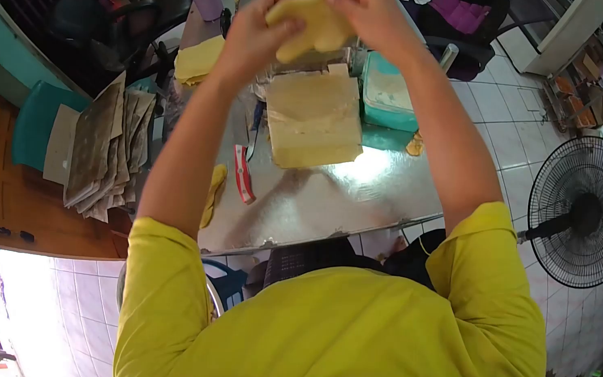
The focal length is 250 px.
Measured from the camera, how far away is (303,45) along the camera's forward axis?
0.29 meters

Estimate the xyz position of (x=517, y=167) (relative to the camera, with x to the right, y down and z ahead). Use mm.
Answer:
(1329, -114, 1103)

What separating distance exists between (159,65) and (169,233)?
5.116 feet

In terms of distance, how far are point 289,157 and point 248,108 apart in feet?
0.49

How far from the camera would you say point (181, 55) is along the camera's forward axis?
0.51 meters

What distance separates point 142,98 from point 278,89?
0.63 m

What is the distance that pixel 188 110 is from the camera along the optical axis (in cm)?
23.5

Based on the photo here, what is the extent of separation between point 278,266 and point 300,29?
45.2 centimetres

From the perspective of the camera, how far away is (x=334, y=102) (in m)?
0.45

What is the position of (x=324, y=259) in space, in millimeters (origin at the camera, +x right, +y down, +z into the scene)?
(50, 159, 536)

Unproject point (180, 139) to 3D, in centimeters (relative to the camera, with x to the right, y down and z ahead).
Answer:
(-12.8, -5.1, 23.7)

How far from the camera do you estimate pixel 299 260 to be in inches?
20.38

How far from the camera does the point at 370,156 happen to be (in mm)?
1698

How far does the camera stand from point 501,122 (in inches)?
45.49

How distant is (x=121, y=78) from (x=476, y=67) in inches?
53.68

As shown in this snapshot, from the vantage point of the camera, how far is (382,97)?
1.650 feet

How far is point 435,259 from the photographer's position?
0.28 metres
